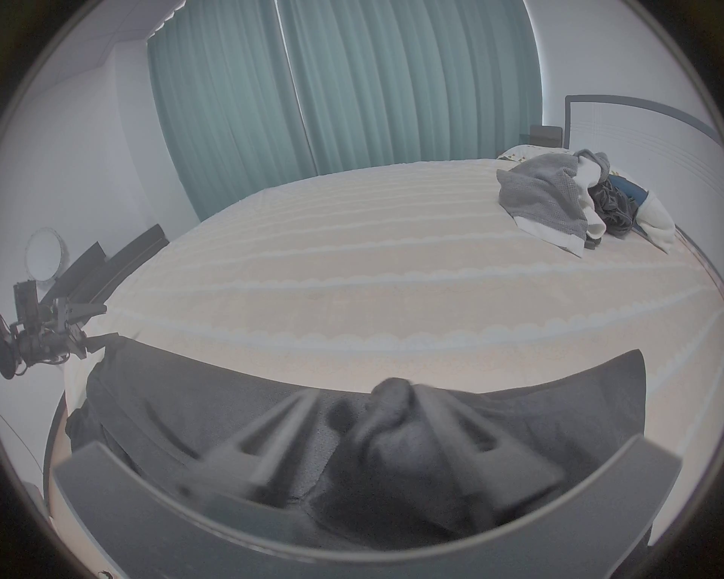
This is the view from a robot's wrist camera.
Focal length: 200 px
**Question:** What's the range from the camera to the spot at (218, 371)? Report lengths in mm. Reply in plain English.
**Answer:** In this image, the depth of the spot at (218, 371) is roughly 136 mm.

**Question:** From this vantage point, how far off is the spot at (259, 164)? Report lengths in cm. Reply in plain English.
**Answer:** From the lens, the spot at (259, 164) is about 140.4 cm away.

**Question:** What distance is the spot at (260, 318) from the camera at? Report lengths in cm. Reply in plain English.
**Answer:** The spot at (260, 318) is at a depth of 18.5 cm.

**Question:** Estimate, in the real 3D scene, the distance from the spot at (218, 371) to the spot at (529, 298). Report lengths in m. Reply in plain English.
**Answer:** The Euclidean distance from the spot at (218, 371) to the spot at (529, 298) measures 0.280 m.

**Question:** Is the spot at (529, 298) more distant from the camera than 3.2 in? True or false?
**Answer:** true

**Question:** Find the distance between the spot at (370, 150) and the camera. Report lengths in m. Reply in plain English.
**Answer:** The spot at (370, 150) appears at a camera distance of 1.242 m.

